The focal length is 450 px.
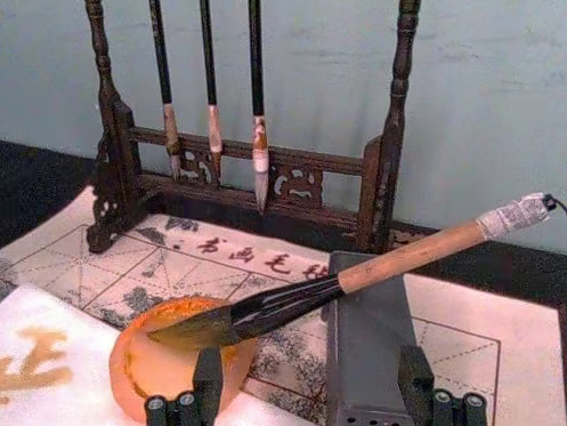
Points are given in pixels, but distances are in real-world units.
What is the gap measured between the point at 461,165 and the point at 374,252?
148mm

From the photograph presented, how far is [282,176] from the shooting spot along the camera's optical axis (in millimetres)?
406

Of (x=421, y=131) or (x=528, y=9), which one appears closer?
(x=528, y=9)

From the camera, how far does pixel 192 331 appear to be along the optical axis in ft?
0.936

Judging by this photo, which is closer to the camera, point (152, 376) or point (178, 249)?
point (152, 376)

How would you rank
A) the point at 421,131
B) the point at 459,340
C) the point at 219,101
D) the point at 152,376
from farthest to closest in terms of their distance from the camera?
1. the point at 219,101
2. the point at 421,131
3. the point at 459,340
4. the point at 152,376

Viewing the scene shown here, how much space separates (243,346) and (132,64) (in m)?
0.389

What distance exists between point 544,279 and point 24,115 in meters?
0.704

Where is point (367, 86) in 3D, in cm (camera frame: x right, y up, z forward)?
(8.0, 12.0, 42.7)

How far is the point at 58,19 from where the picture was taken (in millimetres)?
557

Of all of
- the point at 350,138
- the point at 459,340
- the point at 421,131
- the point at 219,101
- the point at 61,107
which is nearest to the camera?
the point at 459,340

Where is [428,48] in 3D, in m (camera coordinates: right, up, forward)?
(0.126, 0.142, 0.387)

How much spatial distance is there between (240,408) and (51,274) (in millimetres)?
228

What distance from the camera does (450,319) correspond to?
0.335m

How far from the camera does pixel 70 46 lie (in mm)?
568

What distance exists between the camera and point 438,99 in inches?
15.88

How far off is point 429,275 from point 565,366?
119 millimetres

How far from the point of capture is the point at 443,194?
17.42 inches

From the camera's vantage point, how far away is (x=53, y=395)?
28.2cm

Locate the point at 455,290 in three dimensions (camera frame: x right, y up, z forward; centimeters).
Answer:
(14.1, -6.4, 36.3)

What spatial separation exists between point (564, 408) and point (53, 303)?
0.365 metres

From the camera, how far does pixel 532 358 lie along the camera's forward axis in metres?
0.299

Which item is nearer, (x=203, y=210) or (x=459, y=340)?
(x=459, y=340)
